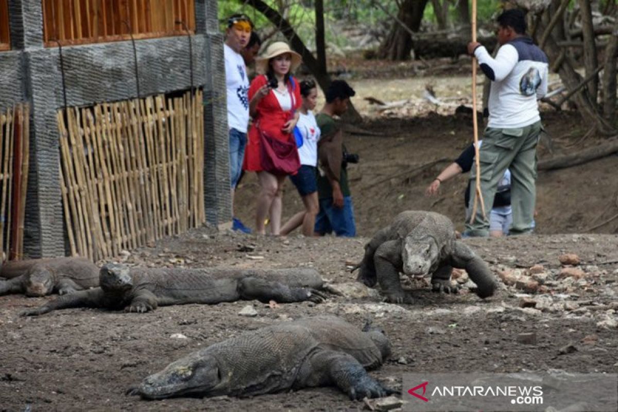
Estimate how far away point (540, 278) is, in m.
16.328
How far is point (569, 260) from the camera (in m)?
17.297
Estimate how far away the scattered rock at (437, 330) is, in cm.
1265.6
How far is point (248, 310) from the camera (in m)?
14.008
